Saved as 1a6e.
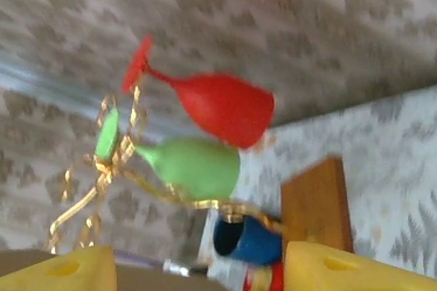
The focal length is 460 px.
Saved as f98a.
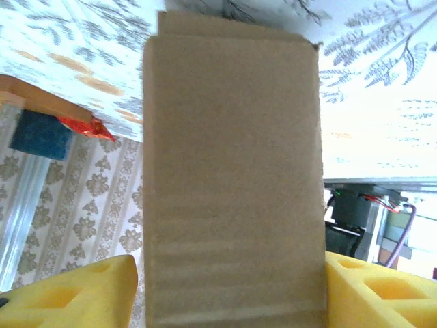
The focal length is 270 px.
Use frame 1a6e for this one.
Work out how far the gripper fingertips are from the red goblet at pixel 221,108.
Approximately 43.8 centimetres.
